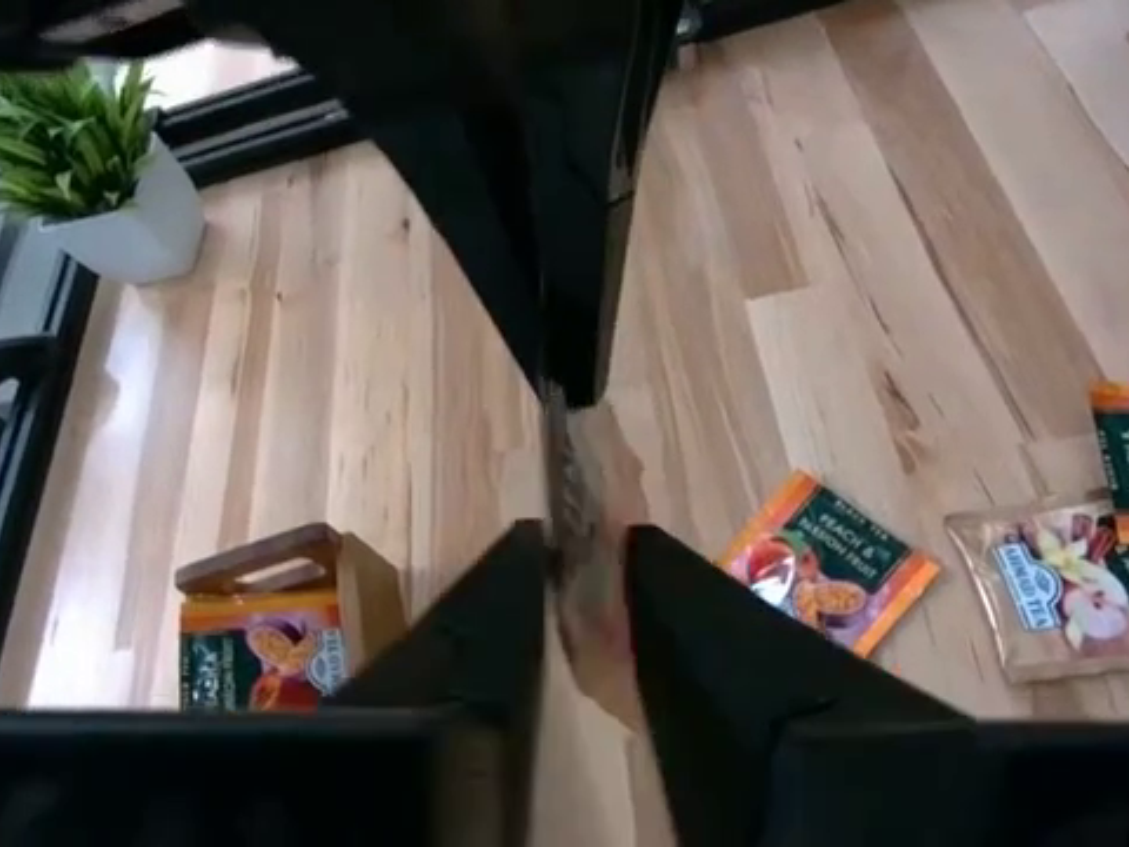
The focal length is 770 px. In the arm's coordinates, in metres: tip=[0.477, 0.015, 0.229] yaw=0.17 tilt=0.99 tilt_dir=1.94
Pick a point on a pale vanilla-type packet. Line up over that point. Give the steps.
Pale vanilla-type packet: pixel (1101, 603)
Going straight down, the gripper lands at: (610, 580)
Gap right in the image ~ 0.139 m
Gap up in the image ~ 0.055 m (measured in the arm's xy plane; from this camera angle, the point appears below the landing spot)
Image right, in the arm's axes = (cos(yaw), sin(yaw)) = (cos(0.17), sin(0.17)) = (0.986, 0.169)
Image up, in the arm's axes = (-sin(yaw), cos(yaw)) = (-0.169, 0.986)
Move = gap right * image right + gap up * image up = 0.139 * (0.986, 0.169) + 0.055 * (-0.169, 0.986) = (0.128, 0.078) m
Target = tip + move = (0.477, 0.015) + (0.128, 0.078) = (0.605, 0.093) m
Length of the move = sqrt(0.128**2 + 0.078**2) = 0.150 m
Lined up before the move (within 0.02 m)? 0.150 >= 0.02, so no
